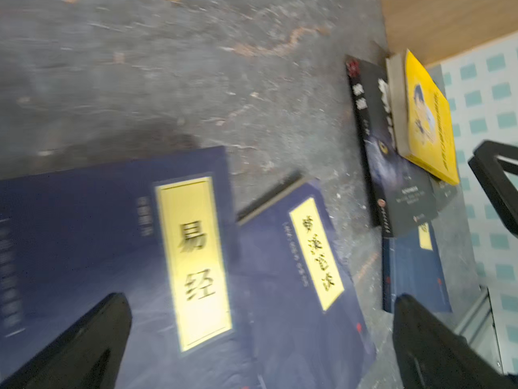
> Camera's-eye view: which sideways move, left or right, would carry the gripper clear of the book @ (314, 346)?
Left
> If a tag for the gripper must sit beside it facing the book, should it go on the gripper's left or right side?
Right
